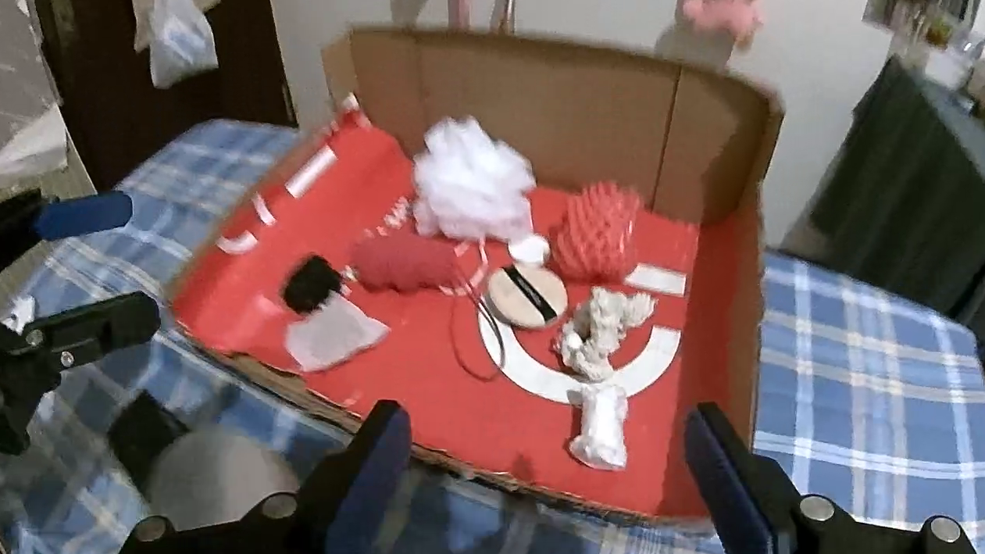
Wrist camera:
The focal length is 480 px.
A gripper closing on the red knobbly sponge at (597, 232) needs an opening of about 6 centimetres.
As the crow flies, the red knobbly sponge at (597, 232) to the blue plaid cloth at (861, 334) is 23 centimetres.
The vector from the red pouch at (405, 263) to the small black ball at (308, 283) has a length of 7 centimetres.
